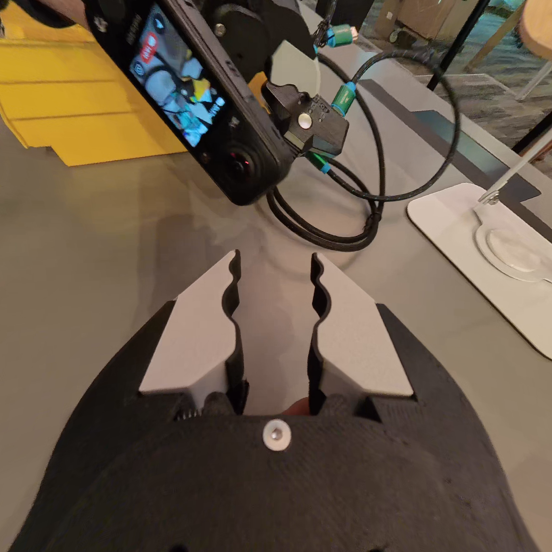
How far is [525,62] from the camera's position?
3.651 metres

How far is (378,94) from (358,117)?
0.129 metres

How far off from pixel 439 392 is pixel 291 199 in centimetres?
24.8

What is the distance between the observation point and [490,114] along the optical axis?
237.2cm

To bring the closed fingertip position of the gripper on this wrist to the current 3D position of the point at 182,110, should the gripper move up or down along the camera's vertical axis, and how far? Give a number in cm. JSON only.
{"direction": "up", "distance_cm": 6.7}

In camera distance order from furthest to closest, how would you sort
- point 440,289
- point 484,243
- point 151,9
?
1. point 484,243
2. point 440,289
3. point 151,9

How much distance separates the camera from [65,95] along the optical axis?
0.652ft

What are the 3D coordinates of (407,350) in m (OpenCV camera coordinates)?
(0.042, 0.024, 0.074)

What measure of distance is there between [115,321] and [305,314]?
0.151 meters

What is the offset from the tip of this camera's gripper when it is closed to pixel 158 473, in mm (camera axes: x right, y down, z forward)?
(-23, 52, -109)

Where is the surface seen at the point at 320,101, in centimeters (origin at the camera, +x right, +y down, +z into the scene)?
(4.3, -16.9, 22.5)

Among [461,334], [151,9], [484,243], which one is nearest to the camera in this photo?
[151,9]

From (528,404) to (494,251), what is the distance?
163mm

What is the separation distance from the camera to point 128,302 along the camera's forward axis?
0.606 feet

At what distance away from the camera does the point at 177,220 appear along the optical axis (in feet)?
0.763

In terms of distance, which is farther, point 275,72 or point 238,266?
point 275,72

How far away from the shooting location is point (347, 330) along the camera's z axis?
0.080 m

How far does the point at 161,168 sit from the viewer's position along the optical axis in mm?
266

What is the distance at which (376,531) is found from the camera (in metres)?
0.038

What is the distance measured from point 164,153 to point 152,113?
0.045m

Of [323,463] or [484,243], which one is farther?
[484,243]

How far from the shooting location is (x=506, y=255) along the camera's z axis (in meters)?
0.271

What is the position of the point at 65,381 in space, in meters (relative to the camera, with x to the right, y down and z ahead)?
(-0.139, 0.070, 0.153)

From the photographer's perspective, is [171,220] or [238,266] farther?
[171,220]

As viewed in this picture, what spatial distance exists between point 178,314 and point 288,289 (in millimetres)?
138

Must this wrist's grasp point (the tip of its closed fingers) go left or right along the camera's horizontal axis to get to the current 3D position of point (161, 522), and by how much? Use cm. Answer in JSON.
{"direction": "left", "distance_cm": 2.0}

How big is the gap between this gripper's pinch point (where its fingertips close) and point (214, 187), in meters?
0.158
